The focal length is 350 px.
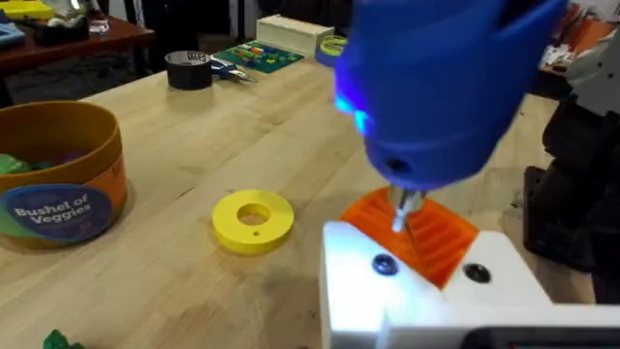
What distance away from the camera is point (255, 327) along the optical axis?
299mm

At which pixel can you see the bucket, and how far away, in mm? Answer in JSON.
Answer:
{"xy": [59, 174], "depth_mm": 294}

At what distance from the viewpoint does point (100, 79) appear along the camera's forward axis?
9.437 feet

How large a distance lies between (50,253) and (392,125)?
1.223 feet

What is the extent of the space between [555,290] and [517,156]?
0.285 metres

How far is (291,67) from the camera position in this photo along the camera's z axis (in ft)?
2.747

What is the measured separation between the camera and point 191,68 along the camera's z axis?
2.141 feet

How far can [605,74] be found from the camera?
0.321 meters

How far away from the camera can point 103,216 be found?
0.352 metres

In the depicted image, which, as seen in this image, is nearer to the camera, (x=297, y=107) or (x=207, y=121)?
(x=207, y=121)

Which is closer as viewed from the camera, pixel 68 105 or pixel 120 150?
pixel 120 150

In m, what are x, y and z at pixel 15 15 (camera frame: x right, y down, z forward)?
(-1.030, -0.573, 1.248)

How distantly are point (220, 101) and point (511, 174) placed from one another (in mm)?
504

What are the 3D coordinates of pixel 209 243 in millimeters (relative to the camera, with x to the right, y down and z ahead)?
(-102, 69, 370)

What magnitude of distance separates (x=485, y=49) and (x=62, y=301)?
1.184ft

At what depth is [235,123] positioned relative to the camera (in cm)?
58.6

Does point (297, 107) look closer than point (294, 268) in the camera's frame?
No

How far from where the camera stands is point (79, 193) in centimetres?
31.5
